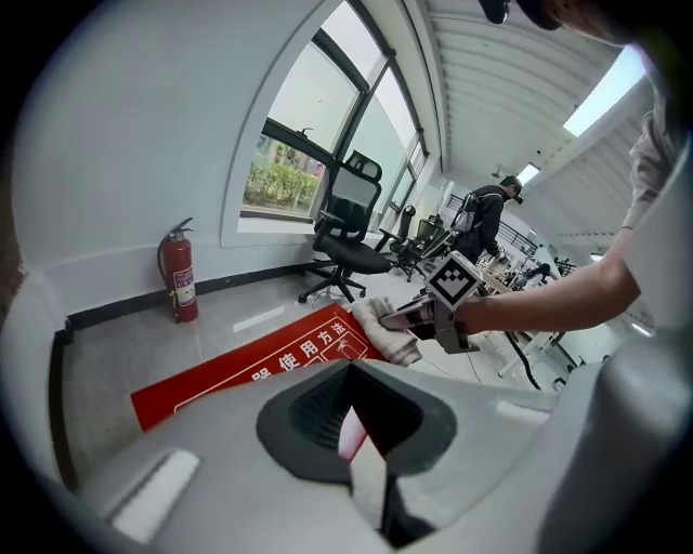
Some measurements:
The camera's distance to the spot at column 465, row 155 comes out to 262 centimeters.
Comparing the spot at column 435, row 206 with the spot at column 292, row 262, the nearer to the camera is the spot at column 292, row 262.
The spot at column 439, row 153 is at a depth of 276 centimeters.
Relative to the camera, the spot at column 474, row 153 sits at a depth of 234 centimeters.
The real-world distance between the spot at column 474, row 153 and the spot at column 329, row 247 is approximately 385 centimeters.
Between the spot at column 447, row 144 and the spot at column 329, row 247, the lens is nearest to the spot at column 329, row 247.
